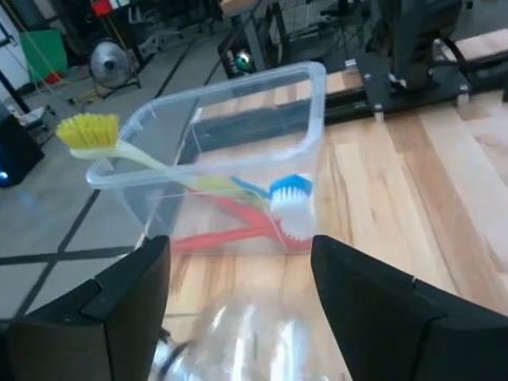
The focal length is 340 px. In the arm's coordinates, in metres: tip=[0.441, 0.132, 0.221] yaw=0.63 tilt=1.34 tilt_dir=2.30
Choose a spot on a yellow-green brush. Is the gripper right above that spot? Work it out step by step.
Yellow-green brush: pixel (88, 131)
Spot straight below the gripper: below the picture
Gap right in the picture ≈ -0.162 m
Gap up in the picture ≈ 0.260 m
Picture right, in the arm's axes = (cos(yaw), sin(yaw)) = (cos(0.63), sin(0.63)) = (0.808, 0.589)
Picture up, in the arm's axes = (-sin(yaw), cos(yaw)) = (-0.589, 0.808)
Move = gap right × picture right + gap up × picture up = -0.162 × (0.808, 0.589) + 0.260 × (-0.589, 0.808) = (-0.284, 0.115) m
New position = tip + move = (0.441, 0.132) + (-0.284, 0.115) = (0.157, 0.247) m
Distance to move = √((-0.284)² + 0.115²) = 0.306 m
Lined up (within 0.02 m)? 0.306 ≥ 0.02, so no
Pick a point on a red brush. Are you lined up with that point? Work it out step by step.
Red brush: pixel (260, 230)
Spot straight below the gripper: below the picture
Gap right in the picture ≈ -0.029 m
Gap up in the picture ≈ 0.206 m
Picture right, in the arm's axes = (cos(yaw), sin(yaw)) = (cos(0.63), sin(0.63)) = (0.808, 0.589)
Picture up, in the arm's axes = (-sin(yaw), cos(yaw)) = (-0.589, 0.808)
Move = gap right × picture right + gap up × picture up = -0.029 × (0.808, 0.589) + 0.206 × (-0.589, 0.808) = (-0.145, 0.149) m
New position = tip + move = (0.441, 0.132) + (-0.145, 0.149) = (0.296, 0.281) m
Distance to move = √((-0.145)² + 0.149²) = 0.208 m
Lined up (within 0.02 m)? 0.208 ≥ 0.02, so no
